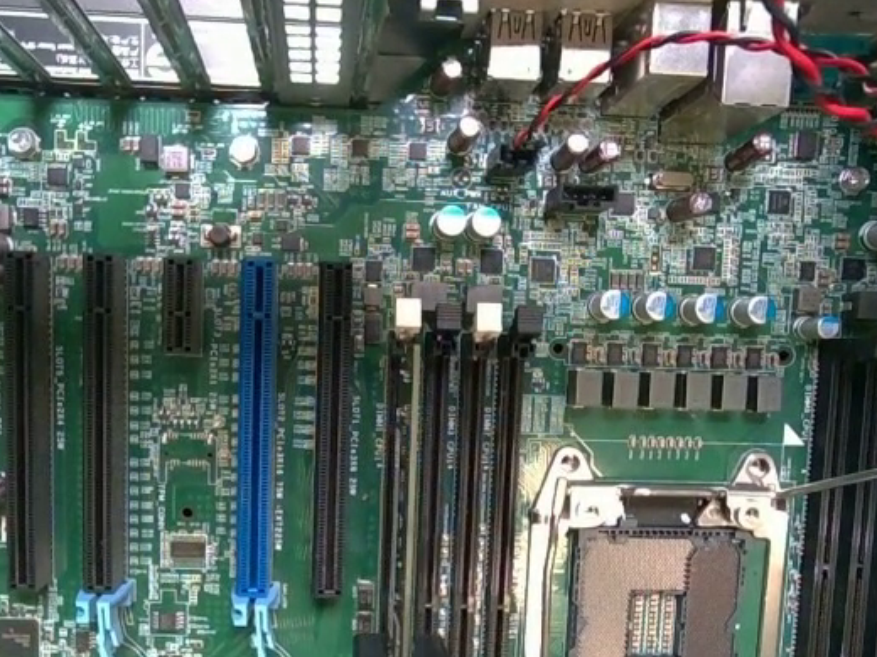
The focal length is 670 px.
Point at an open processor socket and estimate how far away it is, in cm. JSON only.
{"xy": [656, 619], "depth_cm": 19.5}
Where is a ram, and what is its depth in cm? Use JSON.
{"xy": [412, 533], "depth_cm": 18.7}
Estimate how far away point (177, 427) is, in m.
0.186
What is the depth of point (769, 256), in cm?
19.0
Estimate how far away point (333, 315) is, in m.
0.180
